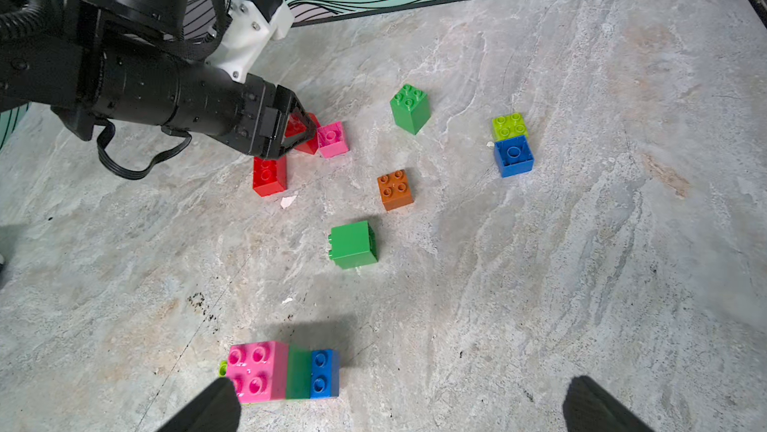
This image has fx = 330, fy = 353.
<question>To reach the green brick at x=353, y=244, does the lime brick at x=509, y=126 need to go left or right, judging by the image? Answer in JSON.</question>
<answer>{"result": "left"}</answer>
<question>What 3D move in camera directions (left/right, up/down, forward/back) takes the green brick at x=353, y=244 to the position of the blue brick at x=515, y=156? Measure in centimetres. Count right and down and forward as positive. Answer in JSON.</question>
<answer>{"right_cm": 16.9, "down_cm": -8.4, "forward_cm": 2.6}</answer>
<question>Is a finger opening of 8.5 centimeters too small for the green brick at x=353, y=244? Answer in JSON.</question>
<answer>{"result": false}</answer>
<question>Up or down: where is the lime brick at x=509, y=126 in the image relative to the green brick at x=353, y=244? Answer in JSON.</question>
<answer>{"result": "up"}</answer>
